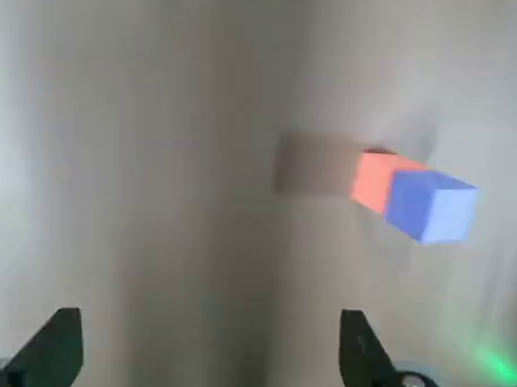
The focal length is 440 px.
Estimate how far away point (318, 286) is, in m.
0.580
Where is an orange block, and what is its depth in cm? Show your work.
Pixel: (376, 166)
Opposite edges: (375, 211), (397, 154)
Apparent size = sqrt((397 - 375)^2 + (211 - 154)^2) = 61 px
True size ≈ 7.5 cm
Distance from the camera = focal length * true size / apparent size = 440 * 7.5 / 61 = 54.1 cm
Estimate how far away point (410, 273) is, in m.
0.643
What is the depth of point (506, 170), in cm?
64.6
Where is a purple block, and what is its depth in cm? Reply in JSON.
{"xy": [431, 205], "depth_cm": 43.4}
